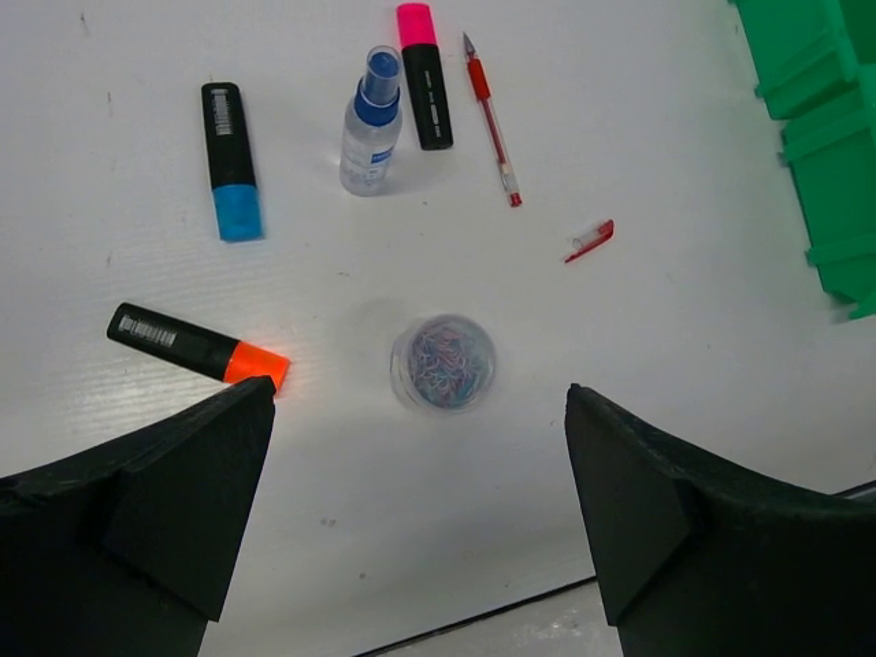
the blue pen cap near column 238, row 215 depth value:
13.2 inches
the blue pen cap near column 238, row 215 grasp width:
1.0 inches
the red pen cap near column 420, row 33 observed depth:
14.9 inches
